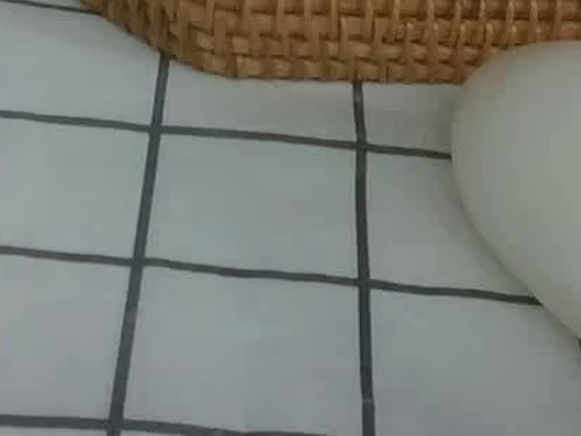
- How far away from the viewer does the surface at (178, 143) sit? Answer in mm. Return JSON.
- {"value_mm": 297}
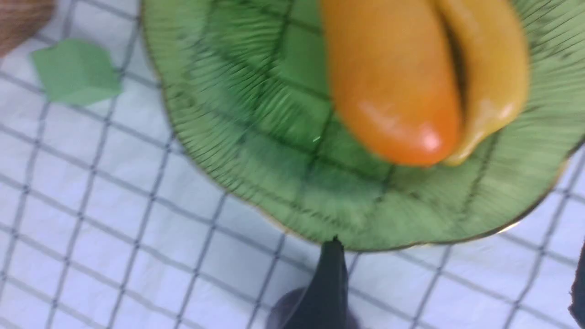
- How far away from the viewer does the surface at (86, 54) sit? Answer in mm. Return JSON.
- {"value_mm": 262}
